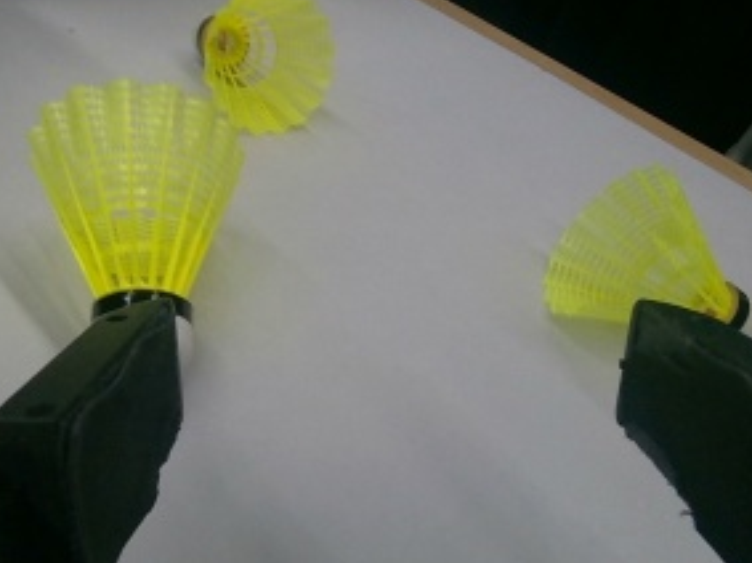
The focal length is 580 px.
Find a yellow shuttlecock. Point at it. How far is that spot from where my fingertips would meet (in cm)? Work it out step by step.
Where the fingertips would meet: pixel (395, 325), depth ≈ 11.2 cm
Yellow shuttlecock: pixel (267, 46), depth ≈ 27.2 cm
Ahead = object depth − fingertip depth = 27.2 − 11.2 = 16.0 cm
Right of the fingertips ≈ -4.8 cm
Down from the fingertips ≈ -12.2 cm
Straight-line distance = √(ahead² + right² + down²) = √(16.0² + (-4.8)² + (-12.2)²) = 20.7 cm
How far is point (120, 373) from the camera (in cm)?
7.4
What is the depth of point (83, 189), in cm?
16.1
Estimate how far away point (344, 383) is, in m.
0.181
